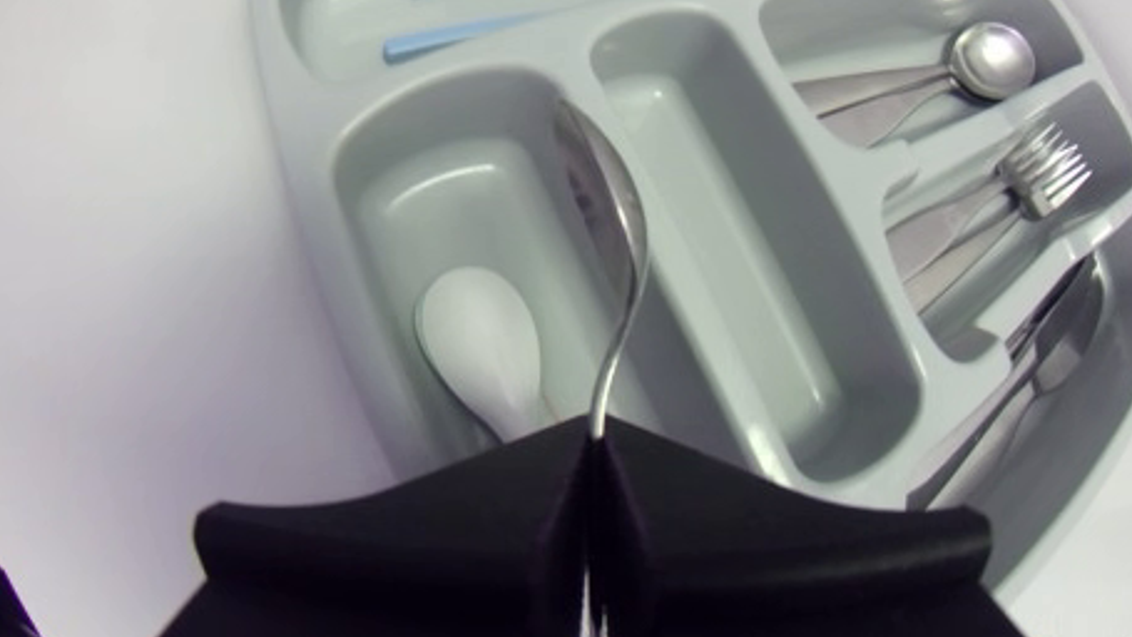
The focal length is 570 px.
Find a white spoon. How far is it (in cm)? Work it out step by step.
Location: (481, 332)
Edges: (438, 373), (537, 331)
Apparent size = sqrt((537 - 438)^2 + (373 - 331)^2) = 108 px
Real size ≈ 2.7 cm
Depth = focal length * real size / apparent size = 570 * 2.7 / 108 = 14.2 cm
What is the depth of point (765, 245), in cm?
15.5
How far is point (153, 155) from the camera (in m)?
0.13
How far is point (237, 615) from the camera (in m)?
0.03
